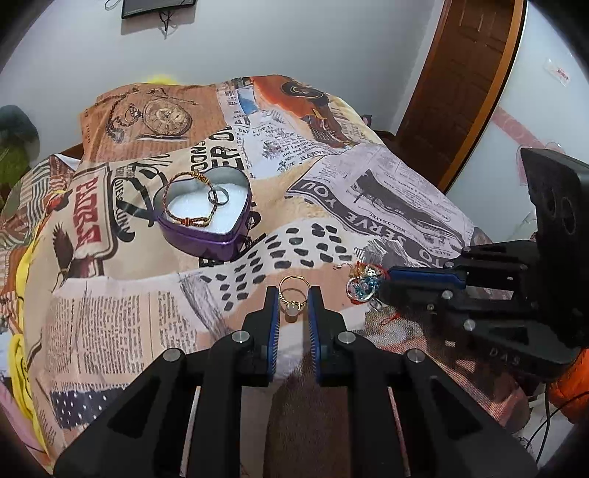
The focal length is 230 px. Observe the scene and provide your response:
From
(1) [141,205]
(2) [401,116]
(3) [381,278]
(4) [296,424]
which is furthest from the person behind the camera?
(2) [401,116]

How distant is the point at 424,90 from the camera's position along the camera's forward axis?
57.77 inches

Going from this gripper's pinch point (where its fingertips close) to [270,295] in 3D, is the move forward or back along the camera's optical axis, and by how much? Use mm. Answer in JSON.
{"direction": "back", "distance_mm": 20}

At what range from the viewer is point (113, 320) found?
0.126 meters

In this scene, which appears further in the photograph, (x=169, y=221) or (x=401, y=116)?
(x=401, y=116)

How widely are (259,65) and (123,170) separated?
1279mm

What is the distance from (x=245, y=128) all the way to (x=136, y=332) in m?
0.352

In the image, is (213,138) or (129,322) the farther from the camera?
(213,138)

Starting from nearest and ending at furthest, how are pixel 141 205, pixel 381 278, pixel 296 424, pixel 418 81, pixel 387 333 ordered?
pixel 296 424
pixel 387 333
pixel 381 278
pixel 141 205
pixel 418 81

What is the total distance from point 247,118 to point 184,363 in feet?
1.375

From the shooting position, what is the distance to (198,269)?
0.186 meters

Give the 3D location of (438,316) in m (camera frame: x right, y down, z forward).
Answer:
(0.082, 0.046, 0.105)

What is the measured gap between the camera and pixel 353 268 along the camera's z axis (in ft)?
0.558

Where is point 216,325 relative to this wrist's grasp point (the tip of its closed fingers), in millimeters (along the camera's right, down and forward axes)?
(-58, 31, 21)

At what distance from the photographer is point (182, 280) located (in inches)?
6.90

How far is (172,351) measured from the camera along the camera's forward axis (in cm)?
6.6

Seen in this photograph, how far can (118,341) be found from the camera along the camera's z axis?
11.7cm

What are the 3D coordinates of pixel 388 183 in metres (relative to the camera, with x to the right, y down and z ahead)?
(0.144, -0.082, 0.320)

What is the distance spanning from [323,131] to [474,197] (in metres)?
1.023

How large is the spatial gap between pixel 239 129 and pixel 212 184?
181 mm

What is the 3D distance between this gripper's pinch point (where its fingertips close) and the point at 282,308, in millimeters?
13

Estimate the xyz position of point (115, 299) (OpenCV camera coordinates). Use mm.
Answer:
(-150, 52, 140)

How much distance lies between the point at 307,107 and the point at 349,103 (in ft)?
4.386

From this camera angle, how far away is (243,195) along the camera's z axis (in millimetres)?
216

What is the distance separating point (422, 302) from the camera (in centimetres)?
11.6

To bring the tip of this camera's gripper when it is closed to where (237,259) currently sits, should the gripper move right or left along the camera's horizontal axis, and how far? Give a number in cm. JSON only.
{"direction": "left", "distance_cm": 5.1}

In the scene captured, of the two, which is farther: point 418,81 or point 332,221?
point 418,81
